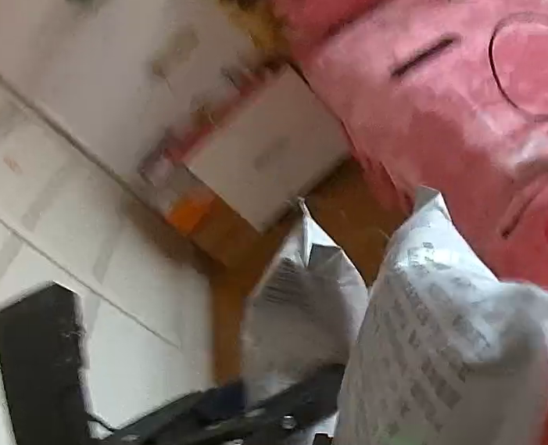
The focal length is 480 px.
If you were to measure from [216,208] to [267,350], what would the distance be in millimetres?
1686

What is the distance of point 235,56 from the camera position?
196.6 cm

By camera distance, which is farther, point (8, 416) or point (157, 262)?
point (157, 262)

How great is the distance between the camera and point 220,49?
1947mm

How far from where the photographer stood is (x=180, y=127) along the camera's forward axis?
208.1cm

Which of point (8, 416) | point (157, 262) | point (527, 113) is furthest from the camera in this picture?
point (157, 262)

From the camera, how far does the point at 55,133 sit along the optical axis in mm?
1945

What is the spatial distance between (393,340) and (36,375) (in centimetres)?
14.7

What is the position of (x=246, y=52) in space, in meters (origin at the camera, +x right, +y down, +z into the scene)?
(-0.141, -0.719, 1.960)

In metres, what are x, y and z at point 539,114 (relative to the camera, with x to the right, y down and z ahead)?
(0.269, -0.127, 0.447)

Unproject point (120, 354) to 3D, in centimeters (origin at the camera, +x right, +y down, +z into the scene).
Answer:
(-45.3, 35.3, 130.7)

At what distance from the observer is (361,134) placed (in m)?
0.946

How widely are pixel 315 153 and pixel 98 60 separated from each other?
103.5 cm

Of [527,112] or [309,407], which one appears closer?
[309,407]

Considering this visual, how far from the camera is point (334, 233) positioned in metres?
1.538

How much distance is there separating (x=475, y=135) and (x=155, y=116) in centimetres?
175.2

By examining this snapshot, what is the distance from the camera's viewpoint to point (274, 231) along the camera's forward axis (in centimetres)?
190.4

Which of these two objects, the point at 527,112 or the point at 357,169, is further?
the point at 357,169

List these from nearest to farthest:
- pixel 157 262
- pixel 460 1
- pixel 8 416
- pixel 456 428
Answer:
pixel 456 428
pixel 8 416
pixel 460 1
pixel 157 262

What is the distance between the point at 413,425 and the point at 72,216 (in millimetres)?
1725

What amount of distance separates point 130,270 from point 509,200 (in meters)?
1.463

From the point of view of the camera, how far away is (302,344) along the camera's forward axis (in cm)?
20.9

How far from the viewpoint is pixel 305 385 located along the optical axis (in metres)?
0.195
